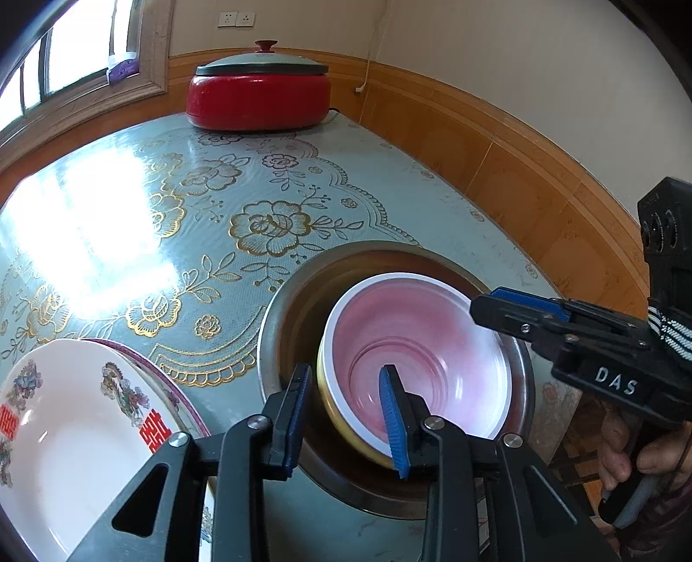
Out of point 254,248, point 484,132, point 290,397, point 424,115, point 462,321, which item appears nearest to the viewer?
point 290,397

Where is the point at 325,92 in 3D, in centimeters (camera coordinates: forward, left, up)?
(43.5, 4.0, 44.2)

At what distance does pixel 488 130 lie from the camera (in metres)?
0.83

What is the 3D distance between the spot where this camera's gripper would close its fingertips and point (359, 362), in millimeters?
41

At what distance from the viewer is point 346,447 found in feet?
0.37

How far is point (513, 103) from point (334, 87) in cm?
99.2

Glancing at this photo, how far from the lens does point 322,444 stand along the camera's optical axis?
109mm

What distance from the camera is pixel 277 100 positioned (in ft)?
1.25

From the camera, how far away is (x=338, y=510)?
5.07 inches

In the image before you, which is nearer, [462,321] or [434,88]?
[462,321]

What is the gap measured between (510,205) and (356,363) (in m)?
1.10

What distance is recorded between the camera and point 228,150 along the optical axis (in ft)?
1.19

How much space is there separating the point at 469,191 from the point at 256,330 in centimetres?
119.4

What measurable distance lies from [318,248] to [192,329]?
0.14 meters

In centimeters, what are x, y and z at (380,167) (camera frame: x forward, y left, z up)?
(41.3, -6.3, 23.0)

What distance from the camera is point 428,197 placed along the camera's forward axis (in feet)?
1.25

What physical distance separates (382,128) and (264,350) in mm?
1610

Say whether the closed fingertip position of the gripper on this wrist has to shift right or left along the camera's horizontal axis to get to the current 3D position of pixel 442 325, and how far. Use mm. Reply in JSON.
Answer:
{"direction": "right", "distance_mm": 67}

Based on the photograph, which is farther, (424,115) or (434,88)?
(424,115)

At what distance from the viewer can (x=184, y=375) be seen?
158 mm

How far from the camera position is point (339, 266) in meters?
0.17

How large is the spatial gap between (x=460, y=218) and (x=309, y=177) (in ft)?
0.76

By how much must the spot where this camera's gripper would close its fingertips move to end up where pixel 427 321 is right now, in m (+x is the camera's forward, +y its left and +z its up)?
(0.043, -0.056, 0.021)

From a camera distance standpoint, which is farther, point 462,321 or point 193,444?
point 462,321

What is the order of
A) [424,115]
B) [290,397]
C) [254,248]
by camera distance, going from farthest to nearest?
[424,115] > [254,248] > [290,397]

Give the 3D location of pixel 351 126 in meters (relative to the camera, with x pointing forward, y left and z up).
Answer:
(0.546, -0.019, 0.425)

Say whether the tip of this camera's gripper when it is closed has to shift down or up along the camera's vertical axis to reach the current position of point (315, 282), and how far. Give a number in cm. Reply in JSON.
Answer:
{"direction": "up", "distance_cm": 4.6}
